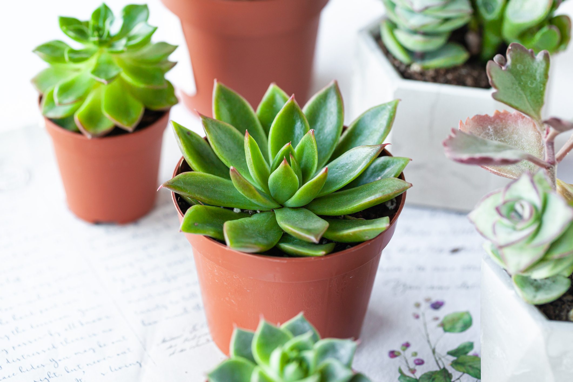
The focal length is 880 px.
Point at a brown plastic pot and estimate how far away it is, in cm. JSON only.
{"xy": [286, 284], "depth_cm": 26.4}
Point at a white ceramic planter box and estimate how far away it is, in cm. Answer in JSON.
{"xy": [423, 126], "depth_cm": 33.6}
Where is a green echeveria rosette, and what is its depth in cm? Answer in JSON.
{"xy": [287, 173], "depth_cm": 25.7}
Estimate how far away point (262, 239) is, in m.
0.257
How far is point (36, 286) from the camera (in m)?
0.324
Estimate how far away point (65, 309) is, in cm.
31.6
